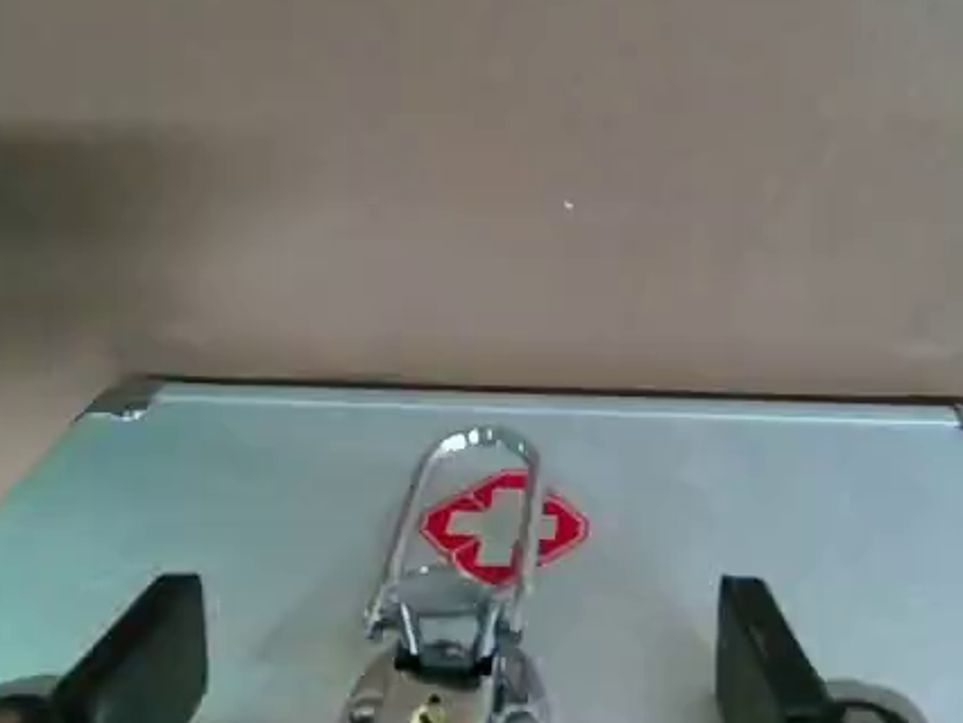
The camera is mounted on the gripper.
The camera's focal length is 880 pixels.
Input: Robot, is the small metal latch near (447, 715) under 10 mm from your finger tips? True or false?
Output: false
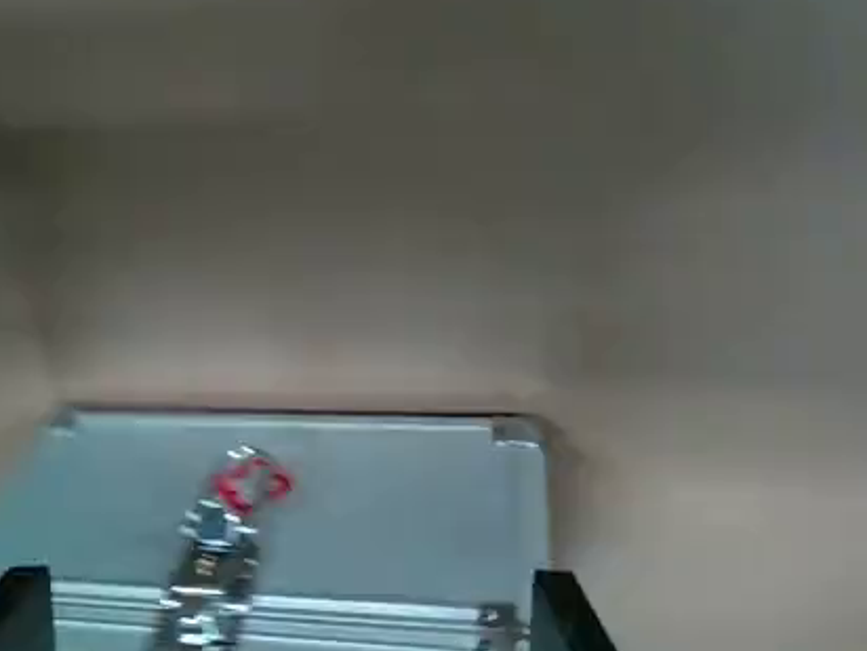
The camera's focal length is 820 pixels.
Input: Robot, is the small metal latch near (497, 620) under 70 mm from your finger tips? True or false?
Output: false
